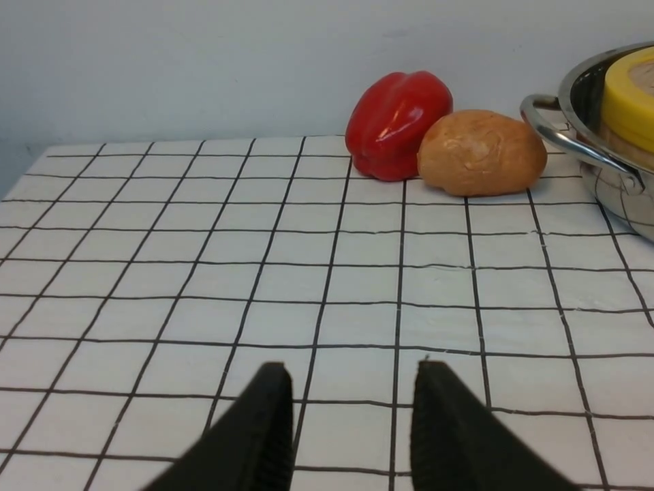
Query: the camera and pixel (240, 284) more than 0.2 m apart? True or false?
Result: true
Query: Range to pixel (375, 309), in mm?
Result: 351 mm
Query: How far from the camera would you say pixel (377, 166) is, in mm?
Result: 455 mm
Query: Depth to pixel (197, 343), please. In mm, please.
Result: 340 mm
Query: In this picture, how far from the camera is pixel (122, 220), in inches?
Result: 17.6 in
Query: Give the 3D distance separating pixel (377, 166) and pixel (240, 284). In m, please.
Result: 0.144 m
